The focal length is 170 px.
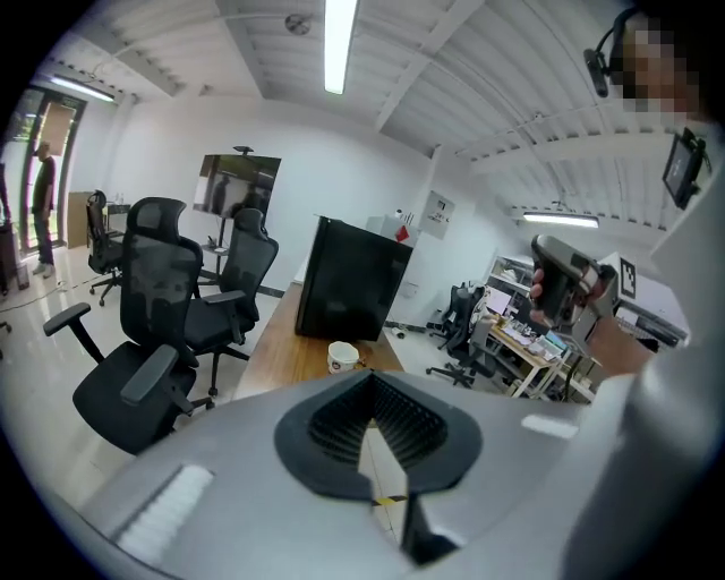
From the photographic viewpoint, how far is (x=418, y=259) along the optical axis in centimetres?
238.1

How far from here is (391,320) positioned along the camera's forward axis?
8.487 ft

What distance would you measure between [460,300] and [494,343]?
922 millimetres

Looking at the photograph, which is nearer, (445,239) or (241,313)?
(241,313)

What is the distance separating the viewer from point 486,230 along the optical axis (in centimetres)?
258.2

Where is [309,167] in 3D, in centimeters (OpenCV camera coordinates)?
(-68.8, -150.0, 182.1)

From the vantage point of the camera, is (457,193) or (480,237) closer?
(457,193)

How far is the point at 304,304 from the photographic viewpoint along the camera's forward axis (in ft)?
2.093

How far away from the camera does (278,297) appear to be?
225.1cm

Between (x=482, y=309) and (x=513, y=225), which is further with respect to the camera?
(x=513, y=225)

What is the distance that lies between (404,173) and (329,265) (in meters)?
2.229

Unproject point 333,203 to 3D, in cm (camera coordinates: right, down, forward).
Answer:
(-40.2, -107.4, 203.6)

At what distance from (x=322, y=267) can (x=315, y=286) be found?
74mm

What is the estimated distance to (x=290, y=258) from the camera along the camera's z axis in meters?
2.127

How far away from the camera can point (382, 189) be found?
2108 mm

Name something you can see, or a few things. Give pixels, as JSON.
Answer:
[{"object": "cup", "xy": [342, 357]}]

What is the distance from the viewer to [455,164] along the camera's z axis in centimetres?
205.7

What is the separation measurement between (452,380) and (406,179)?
8.777ft
